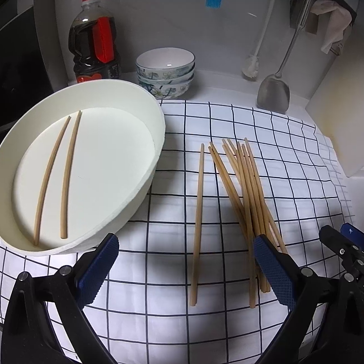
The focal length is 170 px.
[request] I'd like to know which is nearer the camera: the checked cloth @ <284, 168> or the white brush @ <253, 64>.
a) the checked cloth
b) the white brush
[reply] a
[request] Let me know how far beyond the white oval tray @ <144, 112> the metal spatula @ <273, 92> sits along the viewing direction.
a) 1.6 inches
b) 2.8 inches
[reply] b
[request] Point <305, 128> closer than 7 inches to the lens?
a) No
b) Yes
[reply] a
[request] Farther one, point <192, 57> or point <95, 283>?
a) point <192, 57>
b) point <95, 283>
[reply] a
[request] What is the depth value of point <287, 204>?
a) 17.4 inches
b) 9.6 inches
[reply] b
